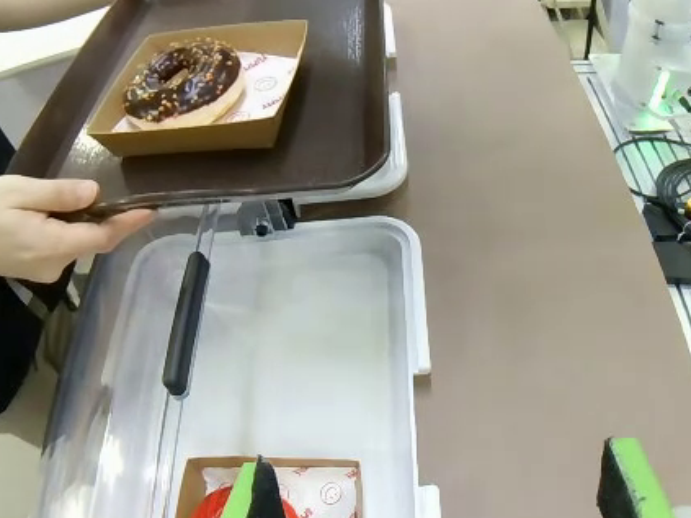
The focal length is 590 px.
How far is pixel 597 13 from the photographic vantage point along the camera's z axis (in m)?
2.00

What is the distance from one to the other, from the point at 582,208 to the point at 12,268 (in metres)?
0.54

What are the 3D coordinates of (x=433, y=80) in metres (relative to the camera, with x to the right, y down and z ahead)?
(0.118, -0.245, 0.783)

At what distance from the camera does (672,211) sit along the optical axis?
0.74 m

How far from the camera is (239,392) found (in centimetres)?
51.6

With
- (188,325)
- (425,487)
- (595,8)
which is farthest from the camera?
(595,8)

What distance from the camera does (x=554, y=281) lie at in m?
0.55

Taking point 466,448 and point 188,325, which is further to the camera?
point 466,448

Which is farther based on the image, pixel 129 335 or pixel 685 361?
pixel 129 335

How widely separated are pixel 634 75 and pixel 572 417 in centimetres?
68.5

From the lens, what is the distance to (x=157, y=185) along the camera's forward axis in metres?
0.43

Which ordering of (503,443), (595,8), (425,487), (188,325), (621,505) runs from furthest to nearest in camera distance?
1. (595,8)
2. (503,443)
3. (425,487)
4. (188,325)
5. (621,505)

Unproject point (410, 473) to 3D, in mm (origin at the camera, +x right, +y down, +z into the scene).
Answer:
(49, 164, 434)

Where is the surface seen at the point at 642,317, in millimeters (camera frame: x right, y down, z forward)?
(280, 54, 510)

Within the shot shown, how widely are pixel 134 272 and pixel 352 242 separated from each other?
0.23m

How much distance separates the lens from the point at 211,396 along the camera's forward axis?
51.7cm

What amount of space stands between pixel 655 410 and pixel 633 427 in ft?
0.09

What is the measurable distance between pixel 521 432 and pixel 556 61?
0.56 meters

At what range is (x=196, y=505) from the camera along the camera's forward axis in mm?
437

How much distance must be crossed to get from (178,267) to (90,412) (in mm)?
183

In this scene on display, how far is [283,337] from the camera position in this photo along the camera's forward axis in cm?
54.7

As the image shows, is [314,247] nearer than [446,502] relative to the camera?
No

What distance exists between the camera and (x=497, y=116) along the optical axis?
0.72 m
